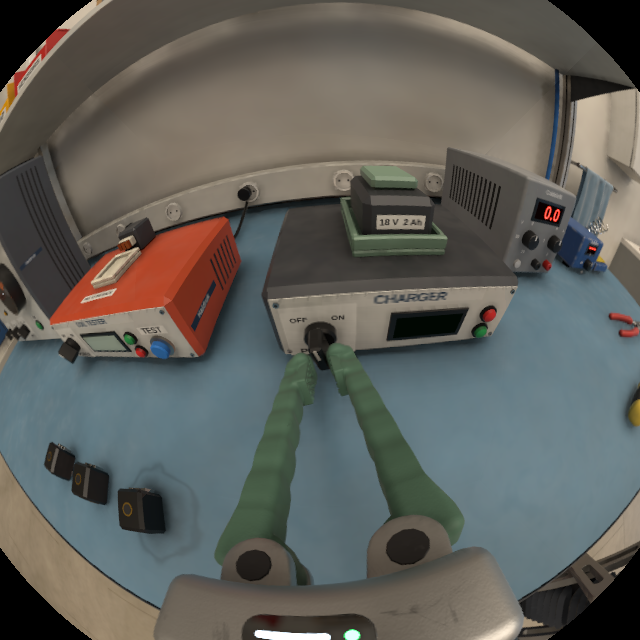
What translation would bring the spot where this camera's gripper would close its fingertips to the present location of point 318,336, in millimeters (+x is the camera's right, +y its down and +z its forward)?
(-2, -21, -5)

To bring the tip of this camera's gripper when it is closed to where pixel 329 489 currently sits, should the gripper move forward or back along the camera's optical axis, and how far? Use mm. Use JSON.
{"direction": "back", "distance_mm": 32}

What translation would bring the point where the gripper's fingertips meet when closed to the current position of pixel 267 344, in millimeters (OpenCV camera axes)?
(-55, -8, 68)

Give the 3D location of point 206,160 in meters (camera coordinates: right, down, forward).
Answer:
(-0.299, -0.420, 0.475)

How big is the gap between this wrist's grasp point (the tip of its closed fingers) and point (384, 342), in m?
0.064

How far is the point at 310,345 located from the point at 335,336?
26 mm

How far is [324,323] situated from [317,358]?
2.8 cm

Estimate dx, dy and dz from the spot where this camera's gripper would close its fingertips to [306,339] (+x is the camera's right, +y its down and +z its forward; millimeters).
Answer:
(-12, -18, 9)

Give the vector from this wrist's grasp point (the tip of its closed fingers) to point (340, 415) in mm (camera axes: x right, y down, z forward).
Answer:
(15, 44, 9)

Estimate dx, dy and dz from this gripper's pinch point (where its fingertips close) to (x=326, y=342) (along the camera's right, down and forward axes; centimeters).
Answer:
(0.4, -1.6, 0.8)

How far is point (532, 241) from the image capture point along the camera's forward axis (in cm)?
21.6

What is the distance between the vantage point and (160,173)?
475 millimetres

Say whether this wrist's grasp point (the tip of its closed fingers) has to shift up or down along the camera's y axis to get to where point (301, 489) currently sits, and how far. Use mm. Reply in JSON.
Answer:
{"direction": "down", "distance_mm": 89}

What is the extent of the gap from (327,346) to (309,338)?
0.018 m

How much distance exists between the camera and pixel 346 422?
0.574ft

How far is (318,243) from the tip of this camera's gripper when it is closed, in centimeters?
10.6

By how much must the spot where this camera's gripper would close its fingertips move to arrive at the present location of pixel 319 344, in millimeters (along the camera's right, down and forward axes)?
(-2, -16, -9)

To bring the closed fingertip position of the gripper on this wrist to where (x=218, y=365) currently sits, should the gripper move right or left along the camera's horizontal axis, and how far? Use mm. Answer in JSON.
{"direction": "left", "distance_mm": 105}

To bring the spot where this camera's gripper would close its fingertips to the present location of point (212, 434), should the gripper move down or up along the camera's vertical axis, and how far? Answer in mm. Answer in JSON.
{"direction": "down", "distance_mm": 66}

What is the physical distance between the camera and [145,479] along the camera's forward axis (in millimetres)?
137
